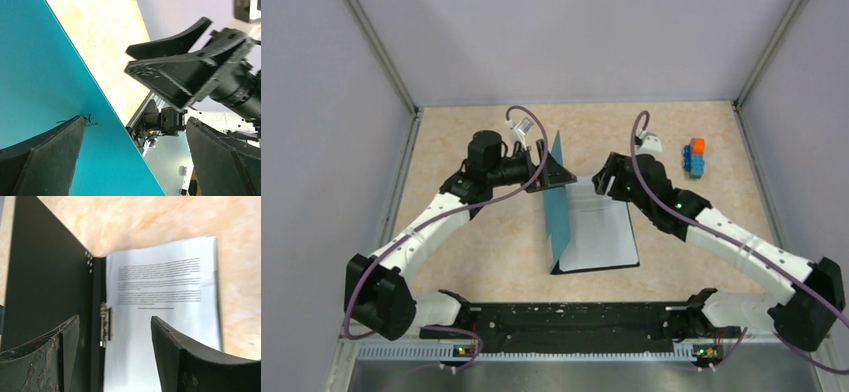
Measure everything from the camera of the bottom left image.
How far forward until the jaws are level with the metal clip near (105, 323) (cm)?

12.1 cm

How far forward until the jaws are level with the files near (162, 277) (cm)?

16.6 cm

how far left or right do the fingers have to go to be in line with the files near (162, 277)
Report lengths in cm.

right 8.8 cm

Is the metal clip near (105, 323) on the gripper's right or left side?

left

